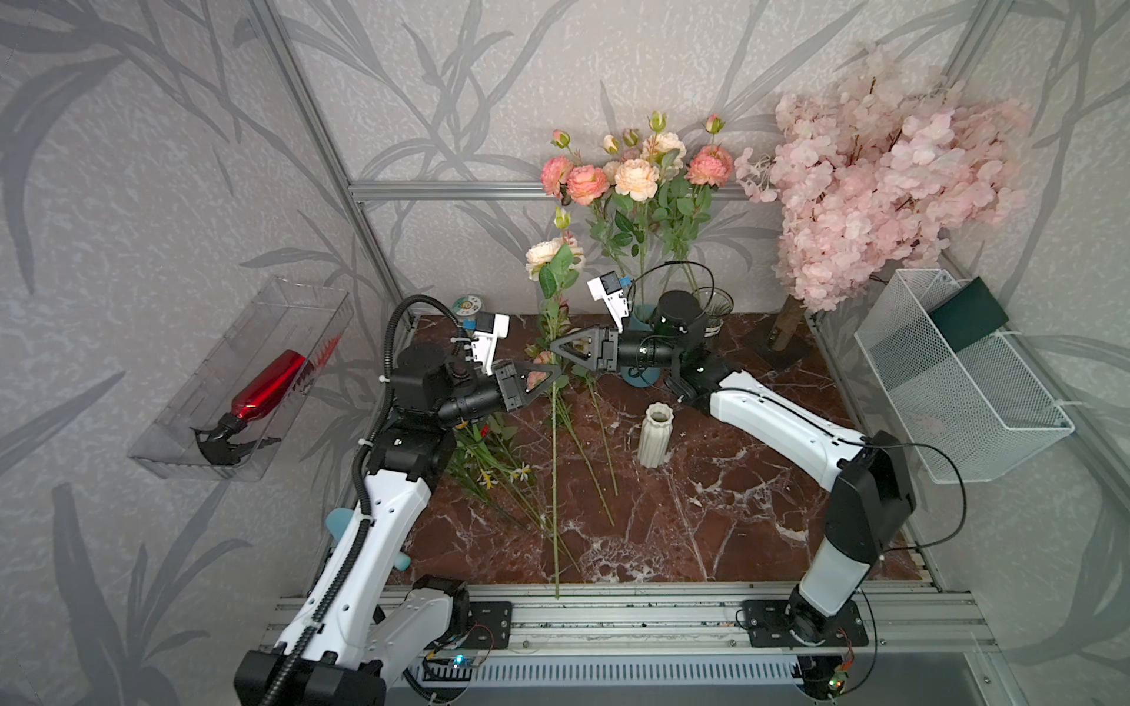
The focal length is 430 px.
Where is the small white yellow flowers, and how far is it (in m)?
(484, 480), 0.853 m
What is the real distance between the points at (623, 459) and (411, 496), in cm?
55.1
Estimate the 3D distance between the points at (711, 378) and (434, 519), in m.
0.634
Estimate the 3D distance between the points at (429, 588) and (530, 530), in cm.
23.9
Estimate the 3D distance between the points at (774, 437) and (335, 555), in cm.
50.0
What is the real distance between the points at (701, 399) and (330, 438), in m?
0.799
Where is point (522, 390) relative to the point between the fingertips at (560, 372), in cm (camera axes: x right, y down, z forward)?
-5.2, 2.4, -3.3
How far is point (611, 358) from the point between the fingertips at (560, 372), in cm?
8.3
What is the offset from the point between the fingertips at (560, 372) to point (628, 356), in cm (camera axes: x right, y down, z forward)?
10.1, -2.5, -0.5
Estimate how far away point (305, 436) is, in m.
0.854
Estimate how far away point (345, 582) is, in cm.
41.5
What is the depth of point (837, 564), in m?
0.555
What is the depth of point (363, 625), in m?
0.418
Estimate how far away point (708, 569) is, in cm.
81.3
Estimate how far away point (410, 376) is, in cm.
50.3
